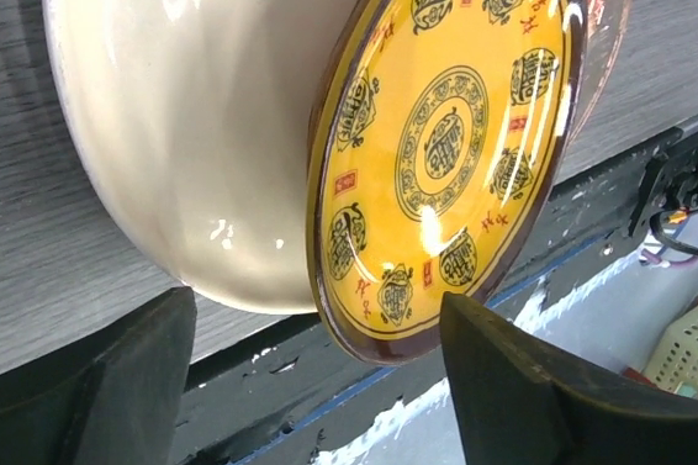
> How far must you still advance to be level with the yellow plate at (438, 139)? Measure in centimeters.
Looks like 6.2 cm.
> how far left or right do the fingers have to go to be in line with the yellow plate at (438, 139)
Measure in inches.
Roughly 1.7 in right.
